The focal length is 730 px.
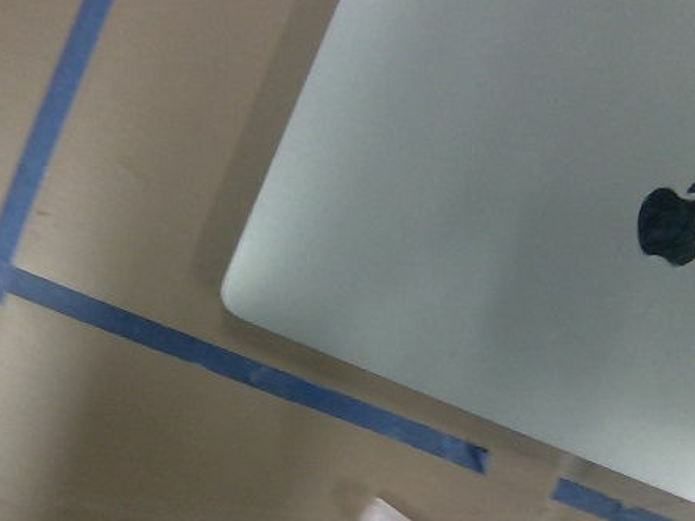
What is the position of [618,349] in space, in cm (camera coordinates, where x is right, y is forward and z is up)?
(10.9, 29.8, -3.6)

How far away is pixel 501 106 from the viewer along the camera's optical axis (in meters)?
0.286

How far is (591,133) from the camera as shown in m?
0.292

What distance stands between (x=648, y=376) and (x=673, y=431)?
0.086 ft

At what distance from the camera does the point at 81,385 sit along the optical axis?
0.278m

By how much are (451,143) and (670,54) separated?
0.094 meters

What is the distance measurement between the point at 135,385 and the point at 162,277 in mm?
43

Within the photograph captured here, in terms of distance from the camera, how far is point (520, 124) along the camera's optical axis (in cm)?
28.7

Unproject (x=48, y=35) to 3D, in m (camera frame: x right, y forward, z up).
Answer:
(-0.111, 0.271, 0.083)

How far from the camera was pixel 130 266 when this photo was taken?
0.279m

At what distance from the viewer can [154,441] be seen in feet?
0.930

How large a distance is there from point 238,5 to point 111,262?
0.109m

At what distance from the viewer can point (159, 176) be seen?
279 mm

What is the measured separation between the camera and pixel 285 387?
29.0cm

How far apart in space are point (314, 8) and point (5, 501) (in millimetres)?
224

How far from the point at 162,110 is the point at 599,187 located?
0.172 metres

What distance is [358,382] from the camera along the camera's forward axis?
0.964 ft

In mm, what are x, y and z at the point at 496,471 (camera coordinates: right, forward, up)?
(62, 304, -87)
